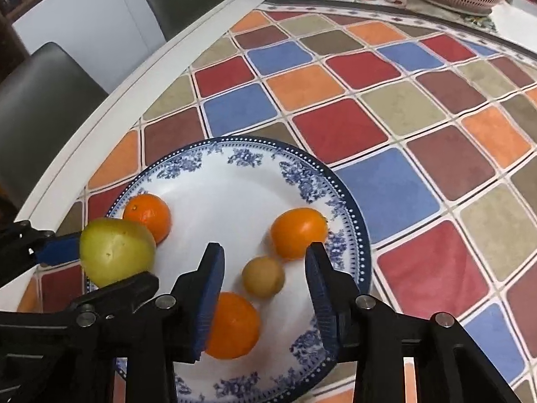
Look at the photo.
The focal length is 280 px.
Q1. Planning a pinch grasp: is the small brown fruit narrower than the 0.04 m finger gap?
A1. Yes

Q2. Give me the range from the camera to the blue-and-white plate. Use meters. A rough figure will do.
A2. About 0.22 m

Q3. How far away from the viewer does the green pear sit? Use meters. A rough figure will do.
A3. About 0.13 m

